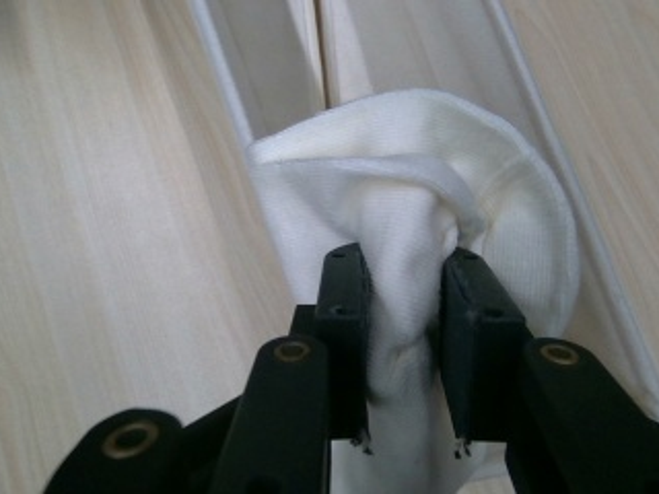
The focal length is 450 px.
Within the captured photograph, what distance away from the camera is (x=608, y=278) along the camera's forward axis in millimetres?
141

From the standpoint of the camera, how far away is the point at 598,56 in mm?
256

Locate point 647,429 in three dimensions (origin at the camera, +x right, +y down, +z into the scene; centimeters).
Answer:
(3.7, 2.1, 5.0)

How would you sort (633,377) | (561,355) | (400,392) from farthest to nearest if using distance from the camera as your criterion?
(633,377), (400,392), (561,355)

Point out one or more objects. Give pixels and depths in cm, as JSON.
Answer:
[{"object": "white cloth", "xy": [412, 221], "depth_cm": 9.0}]

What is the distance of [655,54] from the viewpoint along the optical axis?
25.5 centimetres

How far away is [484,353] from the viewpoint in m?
0.070

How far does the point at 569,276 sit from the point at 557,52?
22.0 cm

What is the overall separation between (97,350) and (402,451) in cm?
21.2

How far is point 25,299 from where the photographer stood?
0.253 metres

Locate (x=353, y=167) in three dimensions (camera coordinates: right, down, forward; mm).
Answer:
(5, -17, 95)

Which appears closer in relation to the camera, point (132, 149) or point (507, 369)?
point (507, 369)

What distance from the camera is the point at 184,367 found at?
245mm

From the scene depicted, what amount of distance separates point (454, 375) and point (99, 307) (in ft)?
0.738

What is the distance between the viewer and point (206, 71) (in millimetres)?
265

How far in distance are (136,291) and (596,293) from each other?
22.2cm

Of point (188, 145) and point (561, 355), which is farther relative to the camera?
point (188, 145)

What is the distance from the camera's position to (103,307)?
0.821 feet
